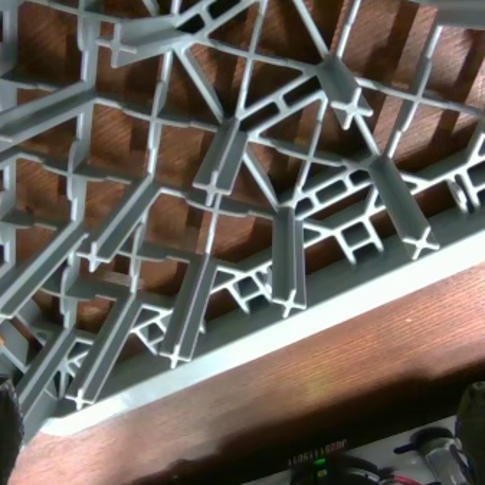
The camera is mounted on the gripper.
You point straight at the rack lattice at column 215, row 163 after moving 10 millimetres left and 24 millimetres up.
The gripper's remaining advance to be level with the rack lattice at column 215, row 163 is 94 millimetres.
